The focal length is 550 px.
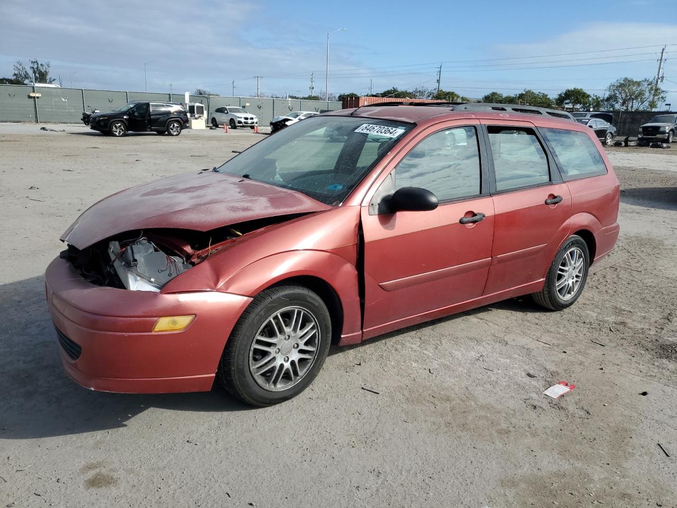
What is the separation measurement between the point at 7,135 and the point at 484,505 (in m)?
26.1

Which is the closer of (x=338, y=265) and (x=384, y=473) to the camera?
(x=384, y=473)

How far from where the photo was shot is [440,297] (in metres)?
3.92

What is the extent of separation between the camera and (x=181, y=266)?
3.01m

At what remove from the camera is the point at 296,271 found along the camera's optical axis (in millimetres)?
3068

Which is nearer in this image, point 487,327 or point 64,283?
point 64,283

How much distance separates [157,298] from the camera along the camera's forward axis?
2.73 meters

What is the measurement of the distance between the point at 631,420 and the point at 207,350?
2517 millimetres

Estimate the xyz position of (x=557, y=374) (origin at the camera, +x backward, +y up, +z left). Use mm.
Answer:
(-3797, -839, -1522)

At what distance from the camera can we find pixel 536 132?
181 inches

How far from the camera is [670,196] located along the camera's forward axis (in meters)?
12.1

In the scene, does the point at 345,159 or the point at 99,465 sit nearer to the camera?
the point at 99,465

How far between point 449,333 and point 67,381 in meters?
2.75

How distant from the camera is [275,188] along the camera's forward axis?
147 inches

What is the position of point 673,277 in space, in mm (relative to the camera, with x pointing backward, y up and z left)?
(-6023, -259, -3690)

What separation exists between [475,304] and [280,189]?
1.76 meters

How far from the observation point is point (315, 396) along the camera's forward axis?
3.38 meters

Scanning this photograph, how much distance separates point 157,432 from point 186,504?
617 millimetres

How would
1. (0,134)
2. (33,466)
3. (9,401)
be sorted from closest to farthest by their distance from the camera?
1. (33,466)
2. (9,401)
3. (0,134)

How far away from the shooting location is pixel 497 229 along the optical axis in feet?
13.4

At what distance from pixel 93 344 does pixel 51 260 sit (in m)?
3.43

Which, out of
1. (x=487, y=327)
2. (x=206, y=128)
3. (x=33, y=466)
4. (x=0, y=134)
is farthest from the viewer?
(x=206, y=128)

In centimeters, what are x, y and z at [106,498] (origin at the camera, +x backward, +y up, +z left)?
(-246, -110, 104)
